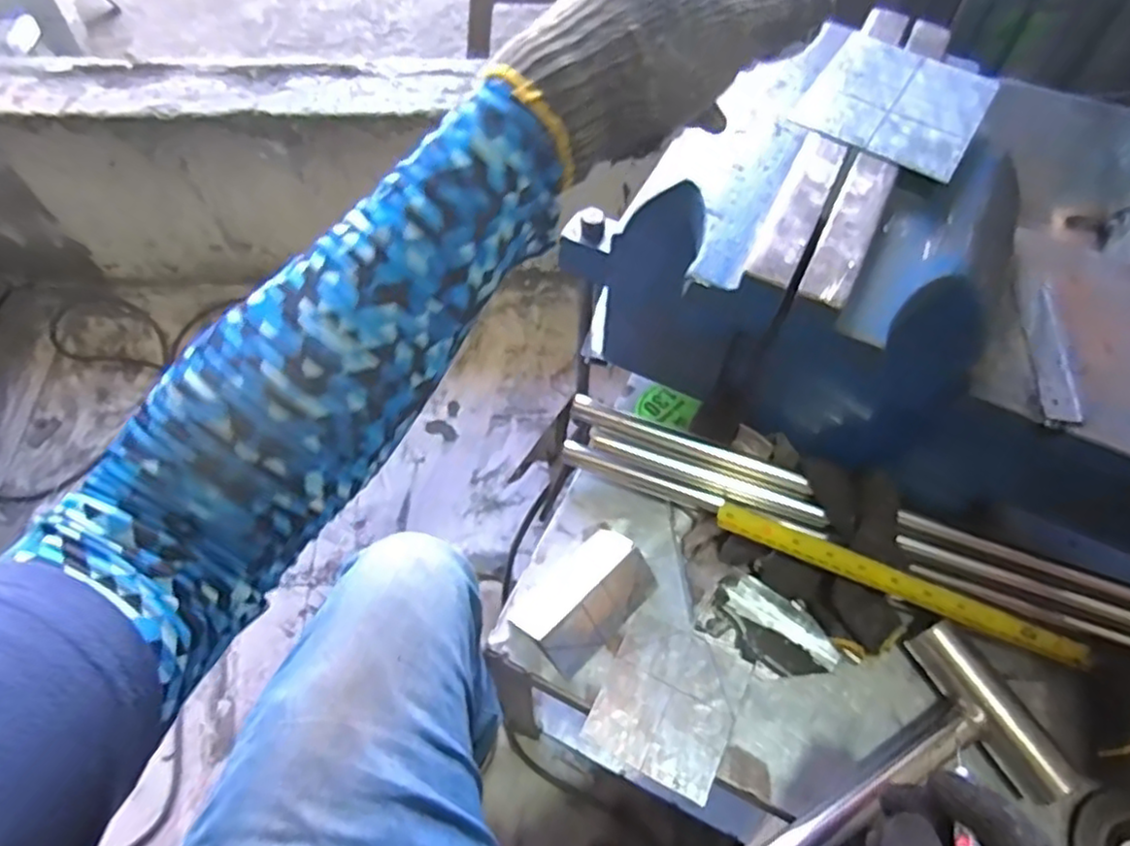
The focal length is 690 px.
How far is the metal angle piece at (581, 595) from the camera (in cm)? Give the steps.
Edge pixels: (537, 645), (638, 548)
Real size ≈ 10.4 cm
Apparent size = sqrt((638 - 537)^2 + (645 - 548)^2) = 140 px
Depth = focal length * real size / apparent size = 690 * 10.4 / 140 = 51.3 cm
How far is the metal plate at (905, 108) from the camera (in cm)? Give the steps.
Edge pixels: (818, 74), (974, 135)
Real size ≈ 9.9 cm
Apparent size = sqrt((974 - 818)^2 + (135 - 74)^2) = 168 px
Depth = focal length * real size / apparent size = 690 * 9.9 / 168 = 40.7 cm
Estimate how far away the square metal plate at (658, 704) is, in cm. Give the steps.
Edge pixels: (691, 628), (626, 769)
Real size ≈ 11.1 cm
Apparent size = sqrt((691 - 626)^2 + (769 - 628)^2) = 155 px
Depth = focal length * real size / apparent size = 690 * 11.1 / 155 = 49.4 cm
